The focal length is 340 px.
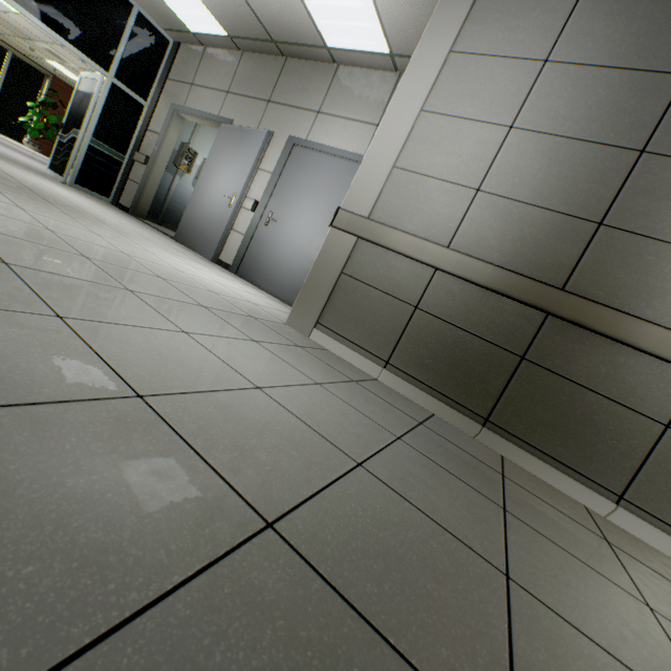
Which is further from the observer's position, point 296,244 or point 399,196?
point 296,244

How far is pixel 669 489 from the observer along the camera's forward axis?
1.90 metres

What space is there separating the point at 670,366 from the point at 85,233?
412cm

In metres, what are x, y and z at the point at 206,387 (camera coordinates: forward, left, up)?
(1.14, 0.44, -0.18)

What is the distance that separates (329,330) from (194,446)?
85.0 inches

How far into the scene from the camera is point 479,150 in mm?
2525

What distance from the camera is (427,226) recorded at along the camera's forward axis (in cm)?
264

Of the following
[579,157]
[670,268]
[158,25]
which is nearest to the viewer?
[670,268]

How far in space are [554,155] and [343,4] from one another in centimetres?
309

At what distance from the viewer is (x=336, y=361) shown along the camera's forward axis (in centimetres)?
259

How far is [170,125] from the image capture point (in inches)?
243

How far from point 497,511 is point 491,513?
7 centimetres

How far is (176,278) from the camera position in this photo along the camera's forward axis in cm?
270

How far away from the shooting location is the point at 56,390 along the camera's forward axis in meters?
0.77

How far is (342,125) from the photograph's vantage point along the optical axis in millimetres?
4566

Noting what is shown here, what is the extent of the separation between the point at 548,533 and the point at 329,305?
2.13 metres

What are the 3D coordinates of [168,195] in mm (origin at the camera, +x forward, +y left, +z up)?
(7398, 3688, 3087)

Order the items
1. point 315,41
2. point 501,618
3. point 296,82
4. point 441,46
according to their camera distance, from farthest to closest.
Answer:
point 296,82 → point 315,41 → point 441,46 → point 501,618

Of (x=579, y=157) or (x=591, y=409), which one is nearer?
(x=591, y=409)

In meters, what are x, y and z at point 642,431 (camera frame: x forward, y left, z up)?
(1.97, -1.80, -0.56)

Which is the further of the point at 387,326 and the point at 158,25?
the point at 158,25

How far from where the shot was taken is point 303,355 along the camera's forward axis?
7.36 feet

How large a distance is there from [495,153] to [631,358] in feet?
5.45
